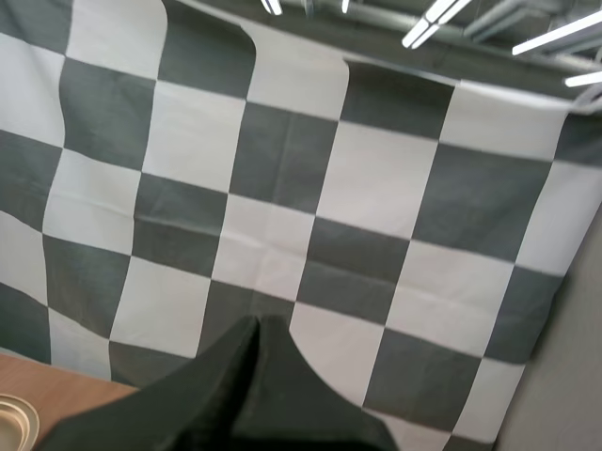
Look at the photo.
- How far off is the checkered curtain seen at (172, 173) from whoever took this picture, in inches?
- 24.7 inches
